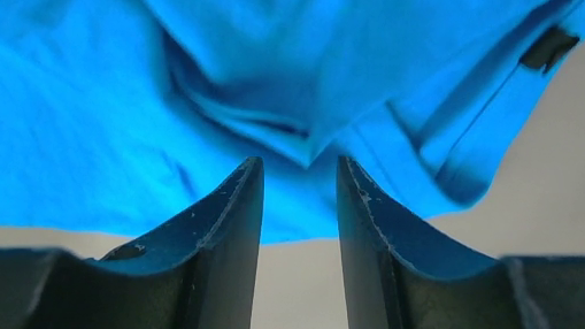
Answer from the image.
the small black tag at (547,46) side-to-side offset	Right 8 centimetres.
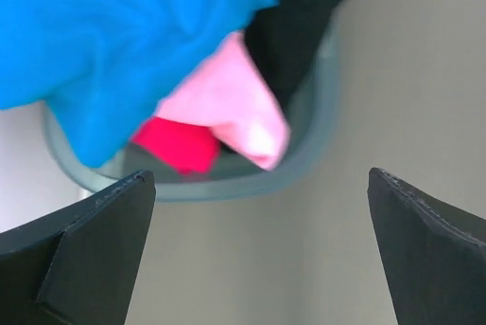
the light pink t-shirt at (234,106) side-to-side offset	Left 2 centimetres.
